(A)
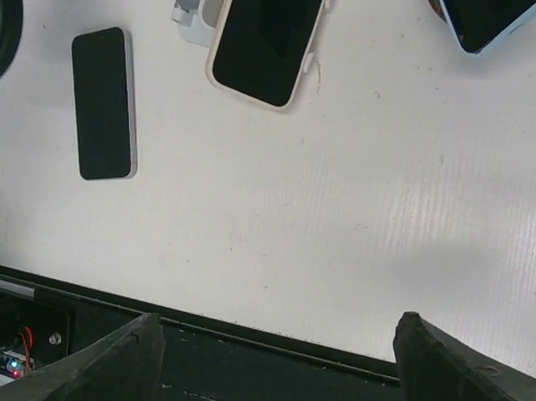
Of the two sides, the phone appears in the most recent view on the left.
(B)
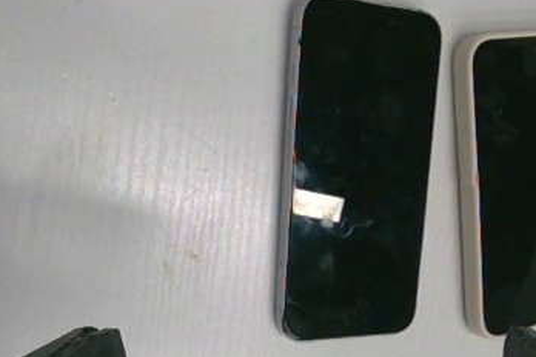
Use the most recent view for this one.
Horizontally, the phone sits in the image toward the right.
